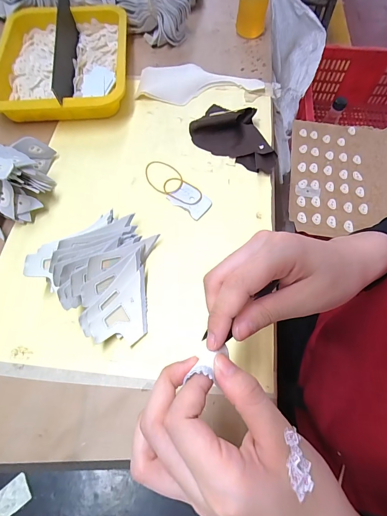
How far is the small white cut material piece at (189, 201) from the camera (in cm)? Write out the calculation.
Edges: (169, 192), (200, 219)
True size ≈ 5.2 cm
Size in the image = √((200 - 169)² + (219 - 192)²) = 41 px
Focal length ≈ 300 px
Depth = focal length × true size / size in the image = 300 × 5.2 / 41 = 38.0 cm
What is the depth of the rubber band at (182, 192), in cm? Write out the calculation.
Edges: (166, 192), (201, 199)
True size ≈ 4.7 cm
Size in the image = √((201 - 166)² + (199 - 192)²) = 36 px
Depth = focal length × true size / size in the image = 300 × 4.7 / 36 = 39.2 cm
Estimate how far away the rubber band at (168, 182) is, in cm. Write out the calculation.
Edges: (147, 164), (178, 190)
True size ≈ 5.5 cm
Size in the image = √((178 - 147)² + (190 - 164)²) = 40 px
Depth = focal length × true size / size in the image = 300 × 5.5 / 40 = 41.2 cm
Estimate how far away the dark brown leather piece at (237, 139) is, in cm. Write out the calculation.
Edges: (189, 124), (276, 162)
True size ≈ 13.4 cm
Size in the image = √((276 - 189)² + (162 - 124)²) = 95 px
Depth = focal length × true size / size in the image = 300 × 13.4 / 95 = 42.3 cm
